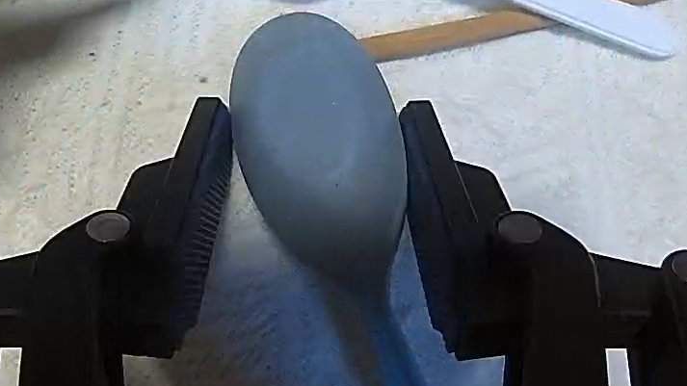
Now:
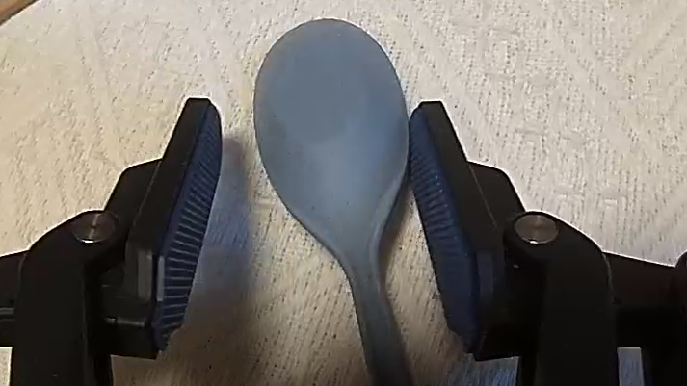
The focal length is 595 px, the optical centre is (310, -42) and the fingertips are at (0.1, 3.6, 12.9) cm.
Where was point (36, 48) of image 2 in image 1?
[531, 96]
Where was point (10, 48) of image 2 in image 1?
[497, 82]
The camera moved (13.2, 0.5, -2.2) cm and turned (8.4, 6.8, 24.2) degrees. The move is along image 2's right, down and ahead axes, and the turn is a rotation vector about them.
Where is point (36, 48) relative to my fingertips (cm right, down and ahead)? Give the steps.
Match in image 1: (531, 96)
Lens distortion: too large to triangulate
Depth: about 15.9 cm
Right of the camera: about -8.0 cm
Down from the camera: about 2.6 cm
Offset = (right, down, depth) - fingertips = (-8.0, 2.6, 15.9) - (0.1, 3.6, 12.9) = (-8.1, -1.0, 3.0) cm
If I closed now, would that point be between the fingertips? no
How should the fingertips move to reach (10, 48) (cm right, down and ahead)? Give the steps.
Match in image 1: (497, 82)
Lens distortion: too large to triangulate
Depth: about 15.9 cm
Right of the camera: about -8.9 cm
Down from the camera: about 2.7 cm
Offset = (right, down, depth) - fingertips = (-8.9, 2.7, 15.9) - (0.1, 3.6, 12.9) = (-9.0, -0.9, 3.0) cm
If I closed now, would that point be between the fingertips? no
